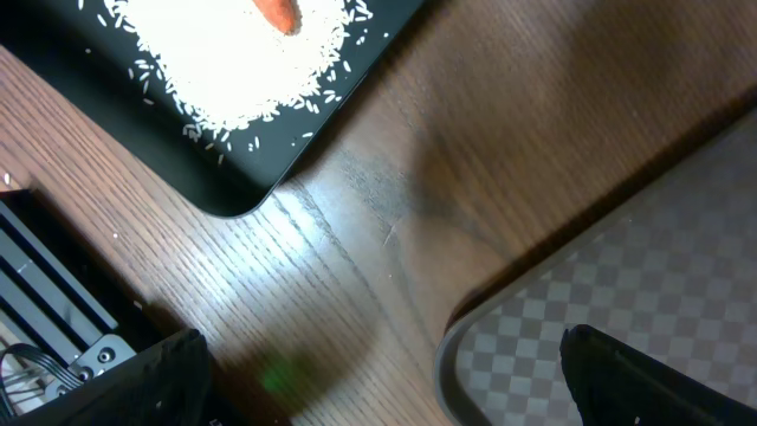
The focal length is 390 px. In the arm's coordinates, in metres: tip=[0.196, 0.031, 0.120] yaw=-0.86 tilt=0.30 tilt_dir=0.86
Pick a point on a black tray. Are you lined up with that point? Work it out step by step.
Black tray: pixel (77, 52)
Spot straight below the gripper: (391, 235)
Offset right in the picture ≈ -0.181 m
Offset up in the picture ≈ 0.104 m
Picture right, in the arm's axes = (cos(yaw), sin(yaw)) = (cos(-0.86), sin(-0.86)) = (0.652, -0.758)
Picture up, in the arm's axes = (-sin(yaw), cos(yaw)) = (0.758, 0.652)
Move = offset right · picture right + offset up · picture up = -0.181 · (0.652, -0.758) + 0.104 · (0.758, 0.652) = (-0.039, 0.205) m
New position = tip + move = (0.196, 0.031) + (-0.039, 0.205) = (0.157, 0.236) m
Distance to move = √((-0.039)² + 0.205²) = 0.209 m
Lined up (within 0.02 m)? 0.209 ≥ 0.02, so no
